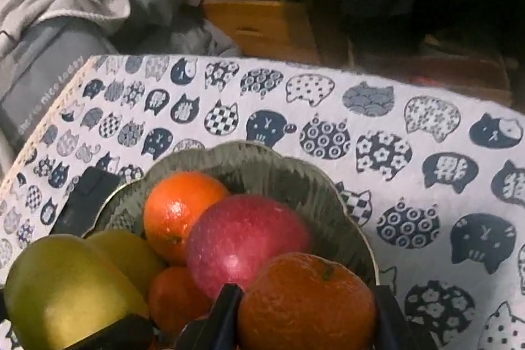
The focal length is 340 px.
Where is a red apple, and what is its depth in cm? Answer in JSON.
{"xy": [241, 231], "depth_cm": 17.1}
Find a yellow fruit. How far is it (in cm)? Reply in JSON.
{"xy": [64, 291], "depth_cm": 11.9}
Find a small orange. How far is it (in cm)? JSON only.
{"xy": [306, 316], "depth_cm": 9.1}
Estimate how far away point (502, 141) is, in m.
0.199
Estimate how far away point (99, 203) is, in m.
0.296
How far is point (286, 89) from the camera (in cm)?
27.5
